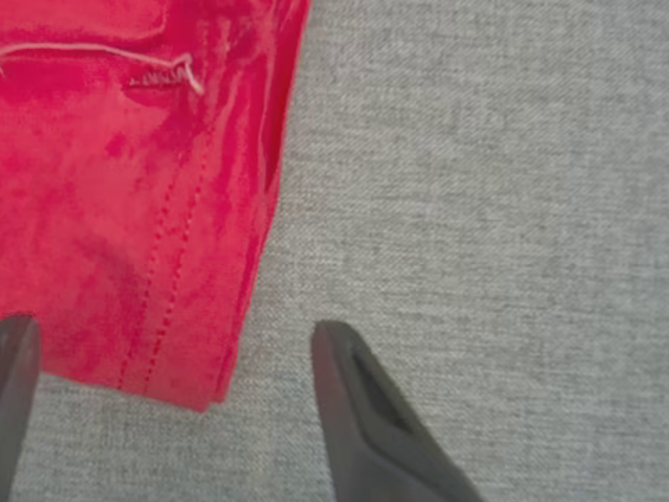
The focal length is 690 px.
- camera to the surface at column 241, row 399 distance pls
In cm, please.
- It's roughly 14.3 centimeters from the lens.
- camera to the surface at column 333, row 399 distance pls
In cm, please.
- It's roughly 9.4 centimeters from the lens.
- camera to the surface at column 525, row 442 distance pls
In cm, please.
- It's roughly 15.2 centimeters from the lens.
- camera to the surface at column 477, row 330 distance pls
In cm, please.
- It's roughly 15.3 centimeters from the lens.
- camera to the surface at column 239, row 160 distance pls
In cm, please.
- It's roughly 13.8 centimeters from the lens.
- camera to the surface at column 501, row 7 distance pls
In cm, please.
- It's roughly 16.5 centimeters from the lens.
